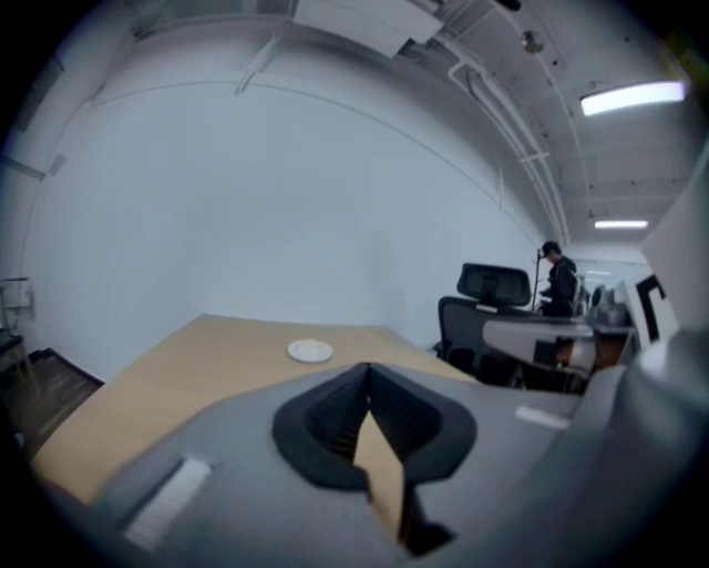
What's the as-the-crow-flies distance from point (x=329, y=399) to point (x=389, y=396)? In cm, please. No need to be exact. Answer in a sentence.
The distance from point (x=329, y=399) to point (x=389, y=396) is 4 cm.

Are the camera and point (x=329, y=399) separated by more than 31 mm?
Yes.

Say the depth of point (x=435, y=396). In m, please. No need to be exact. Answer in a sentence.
Relative to the camera, point (x=435, y=396) sits at a depth of 0.06 m.

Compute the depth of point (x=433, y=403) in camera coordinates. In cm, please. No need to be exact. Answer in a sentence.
Along the camera's viewing axis, point (x=433, y=403) is 6 cm out.

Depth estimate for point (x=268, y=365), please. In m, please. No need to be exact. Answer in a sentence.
Seen from the camera, point (x=268, y=365) lies at a depth of 0.35 m.

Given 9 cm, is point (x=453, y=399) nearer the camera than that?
Yes.

